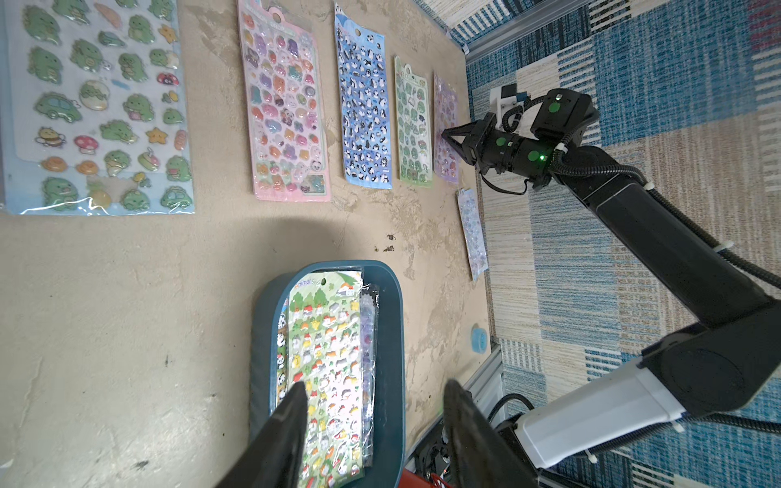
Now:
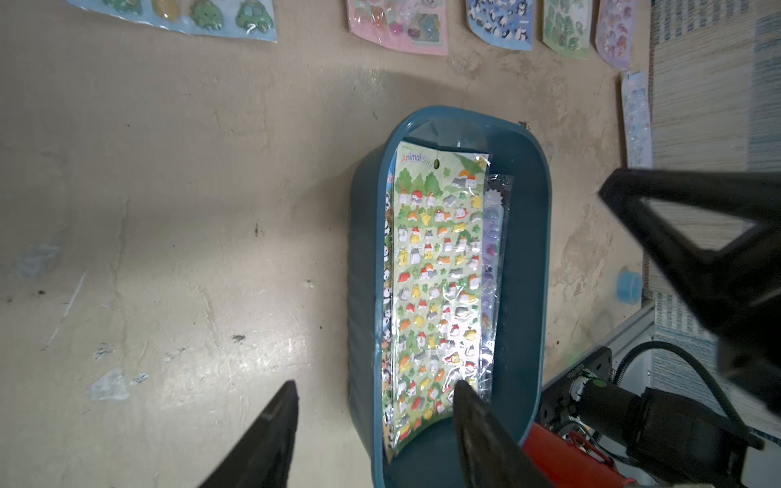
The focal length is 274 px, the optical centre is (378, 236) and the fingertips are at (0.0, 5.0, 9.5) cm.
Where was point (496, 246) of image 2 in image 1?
[371, 336]
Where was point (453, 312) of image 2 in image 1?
[339, 395]
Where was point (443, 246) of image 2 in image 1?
[330, 343]
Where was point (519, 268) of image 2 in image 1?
[387, 351]
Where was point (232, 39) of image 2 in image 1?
[155, 214]
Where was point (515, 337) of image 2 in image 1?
[387, 406]
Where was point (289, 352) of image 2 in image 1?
[192, 465]
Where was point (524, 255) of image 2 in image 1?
[389, 343]
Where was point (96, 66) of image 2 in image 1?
[26, 253]
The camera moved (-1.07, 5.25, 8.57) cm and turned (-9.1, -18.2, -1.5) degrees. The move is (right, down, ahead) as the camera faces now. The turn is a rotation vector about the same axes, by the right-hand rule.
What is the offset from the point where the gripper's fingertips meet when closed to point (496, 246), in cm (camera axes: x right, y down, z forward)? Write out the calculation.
Same point in image 1: (371, 336)
Lens distortion: small, but non-square pixels can throw off triangulation
Depth ≈ 24.8 cm
Right of the camera ≈ 10.8 cm
Down from the camera ≈ 0.8 cm
From the fingertips = (right, down, depth) - fingertips = (10.8, 0.8, 24.8) - (0.0, 5.0, 9.5) = (10.8, -4.2, 15.3) cm
Would the fingertips close on that exact spot? no
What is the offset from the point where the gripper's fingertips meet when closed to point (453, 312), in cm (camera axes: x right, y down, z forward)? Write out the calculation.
Same point in image 1: (339, 395)
Lens distortion: small, but non-square pixels can throw off triangulation
Depth ≈ 23.0 cm
Right of the camera ≈ 6.3 cm
Down from the camera ≈ 6.0 cm
From the fingertips = (right, down, depth) - fingertips = (6.3, 6.0, 23.0) - (0.0, 5.0, 9.5) = (6.3, 1.0, 13.5) cm
Would the fingertips close on that exact spot? no
